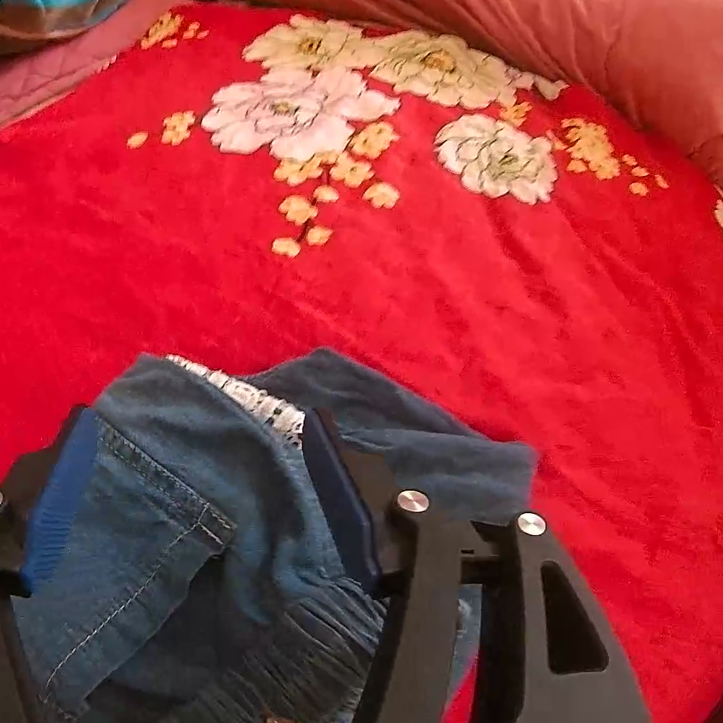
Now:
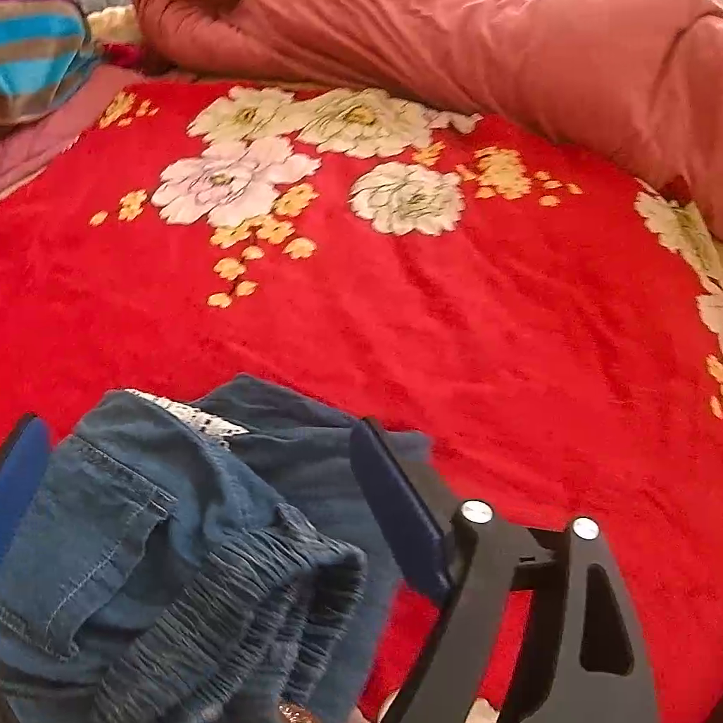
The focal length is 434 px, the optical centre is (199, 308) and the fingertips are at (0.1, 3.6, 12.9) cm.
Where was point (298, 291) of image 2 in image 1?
[380, 246]
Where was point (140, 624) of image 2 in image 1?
[176, 691]
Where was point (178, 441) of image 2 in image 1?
[240, 438]
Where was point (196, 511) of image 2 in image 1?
[262, 540]
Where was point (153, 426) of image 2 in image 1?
[206, 415]
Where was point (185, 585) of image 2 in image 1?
[245, 651]
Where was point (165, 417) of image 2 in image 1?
[223, 402]
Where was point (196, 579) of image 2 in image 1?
[263, 646]
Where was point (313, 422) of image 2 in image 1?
[407, 422]
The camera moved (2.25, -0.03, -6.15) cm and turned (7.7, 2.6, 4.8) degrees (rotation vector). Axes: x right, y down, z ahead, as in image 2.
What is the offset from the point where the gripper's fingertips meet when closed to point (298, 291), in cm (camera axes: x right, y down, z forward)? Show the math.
Same point in image 1: (380, 246)
Lens distortion: too large to triangulate
Depth ≈ 30.2 cm
Right of the camera = (x − centre x) × depth / focal length = (298 − 199) × 30.2 / 434 = 6.9 cm
Down from the camera = (y − centre y) × depth / focal length = (291 − 308) × 30.2 / 434 = -1.2 cm
Offset = (right, down, depth) − fingertips = (6.9, -1.2, 30.2) − (0.1, 3.6, 12.9) = (6.8, -4.8, 17.3) cm
Would closing now pinch that exact spot? no
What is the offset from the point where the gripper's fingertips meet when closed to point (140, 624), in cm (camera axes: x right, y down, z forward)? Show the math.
Same point in image 1: (176, 691)
Lens distortion: too large to triangulate
Depth ≈ 13.8 cm
Right of the camera ≈ -2.4 cm
Down from the camera ≈ 12.6 cm
Offset = (right, down, depth) − fingertips = (-2.4, 12.6, 13.8) − (0.1, 3.6, 12.9) = (-2.5, 9.0, 0.9) cm
Would closing now pinch that exact spot? no
